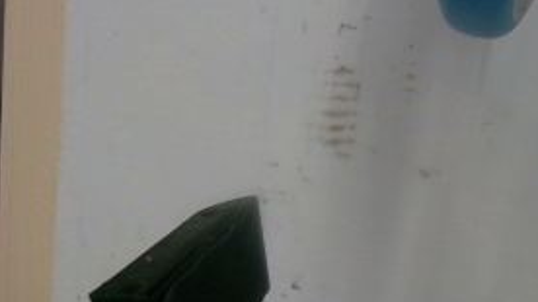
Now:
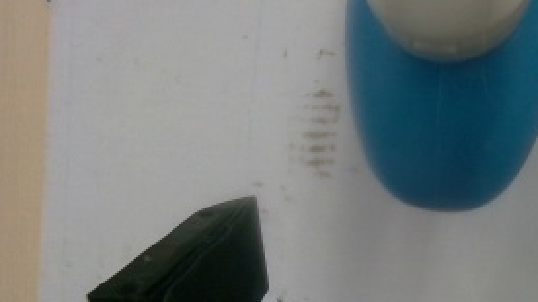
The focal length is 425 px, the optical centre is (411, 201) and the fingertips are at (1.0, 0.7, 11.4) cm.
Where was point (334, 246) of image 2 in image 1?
[351, 230]
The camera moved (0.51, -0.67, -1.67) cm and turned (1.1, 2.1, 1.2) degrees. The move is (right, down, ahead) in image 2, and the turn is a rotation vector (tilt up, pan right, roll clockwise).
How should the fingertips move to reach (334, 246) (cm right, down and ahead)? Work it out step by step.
Match in image 1: (351, 230)
Lens distortion: small
Corrected for the turn = (351, 230) rotated by (-1.1, -2.1, -1.2) degrees = (336, 240)
Parallax in y = 240 − 246 = -6 px, too small to triangulate
Depth by eye ≈ 35.5 cm
Right of the camera = (x − centre x) × depth / focal length = (334 − 411) × 35.5 / 425 = -6.4 cm
Down from the camera = (y − centre y) × depth / focal length = (246 − 201) × 35.5 / 425 = 3.8 cm
Offset = (right, down, depth) − fingertips = (-6.4, 3.8, 35.5) − (1.0, 0.7, 11.4) = (-7.4, 3.1, 24.1) cm
Between the fingers? no
